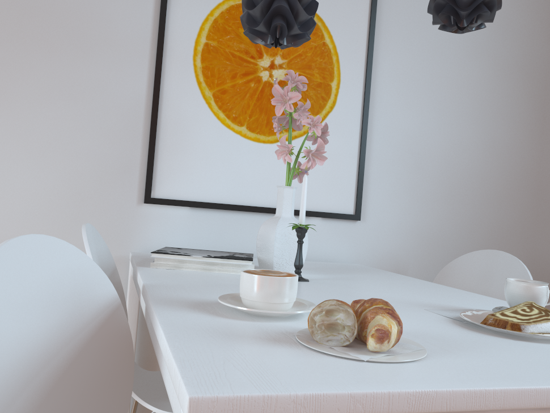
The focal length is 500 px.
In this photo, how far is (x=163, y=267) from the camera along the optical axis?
4.14 feet

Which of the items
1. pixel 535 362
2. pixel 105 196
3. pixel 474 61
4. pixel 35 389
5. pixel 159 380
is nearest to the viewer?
pixel 535 362

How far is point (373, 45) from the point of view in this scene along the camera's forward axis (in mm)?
1916

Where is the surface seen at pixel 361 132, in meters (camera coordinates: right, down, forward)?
(0.33, -0.28, 1.91)

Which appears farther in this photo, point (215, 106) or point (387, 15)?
point (387, 15)

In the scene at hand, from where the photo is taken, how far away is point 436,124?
6.65 feet

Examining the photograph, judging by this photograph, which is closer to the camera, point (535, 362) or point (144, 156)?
point (535, 362)

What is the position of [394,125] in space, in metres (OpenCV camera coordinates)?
(0.46, -0.32, 1.97)

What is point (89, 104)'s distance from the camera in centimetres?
161

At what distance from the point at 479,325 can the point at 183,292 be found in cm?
52

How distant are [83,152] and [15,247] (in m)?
0.95

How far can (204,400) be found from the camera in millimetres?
429

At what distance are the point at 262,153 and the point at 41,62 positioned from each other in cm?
78

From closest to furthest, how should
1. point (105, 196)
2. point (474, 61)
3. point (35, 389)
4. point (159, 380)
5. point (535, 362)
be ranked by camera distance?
1. point (535, 362)
2. point (35, 389)
3. point (159, 380)
4. point (105, 196)
5. point (474, 61)

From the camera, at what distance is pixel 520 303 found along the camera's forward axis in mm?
893

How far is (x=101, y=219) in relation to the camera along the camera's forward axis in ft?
5.34

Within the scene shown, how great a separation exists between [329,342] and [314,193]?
1247mm

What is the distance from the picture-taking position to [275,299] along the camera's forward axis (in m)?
0.77

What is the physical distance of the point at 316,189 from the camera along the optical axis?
1.85m

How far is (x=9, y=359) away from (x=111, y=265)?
32.1 inches

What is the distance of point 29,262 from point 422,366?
1.88ft

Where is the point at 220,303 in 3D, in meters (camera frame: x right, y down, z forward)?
(-0.09, 0.17, 0.86)

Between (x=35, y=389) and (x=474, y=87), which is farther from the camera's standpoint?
(x=474, y=87)
